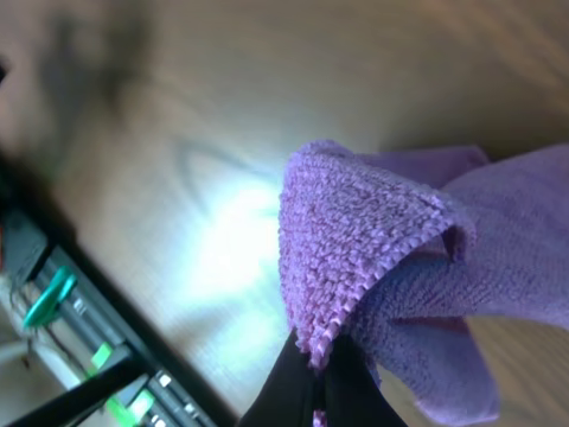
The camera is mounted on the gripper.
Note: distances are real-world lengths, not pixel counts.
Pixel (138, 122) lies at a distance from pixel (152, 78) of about 0.045 metres.
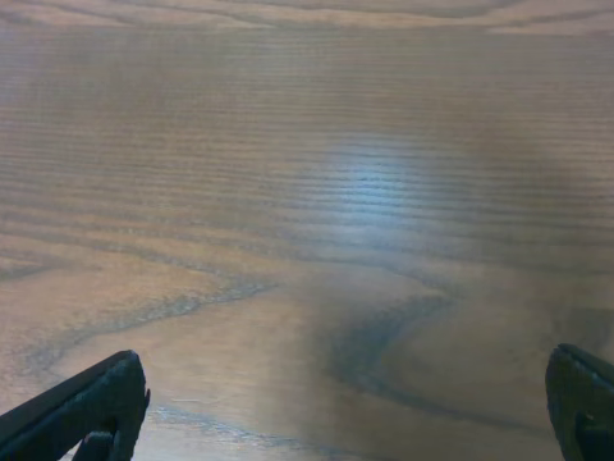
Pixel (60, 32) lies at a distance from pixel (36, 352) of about 0.224 metres.
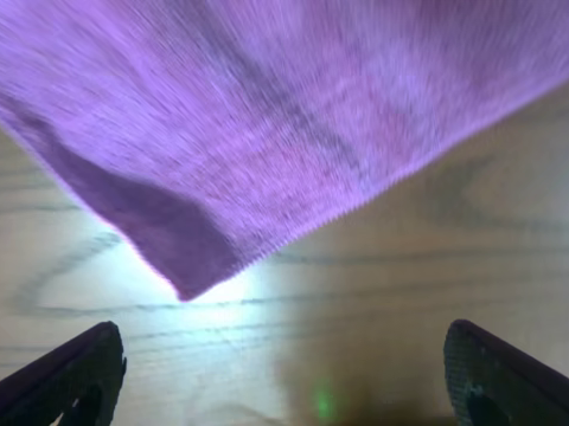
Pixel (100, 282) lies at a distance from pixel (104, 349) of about 0.133 metres.
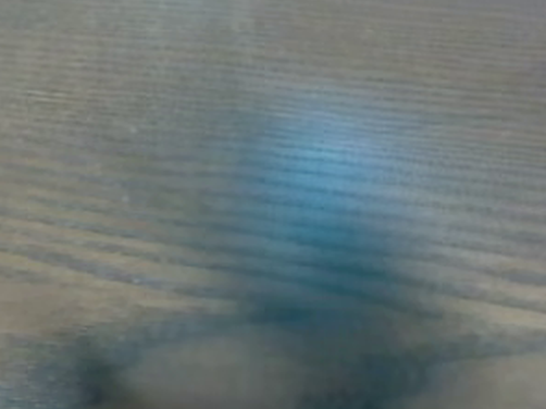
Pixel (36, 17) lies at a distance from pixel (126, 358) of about 0.156 metres.
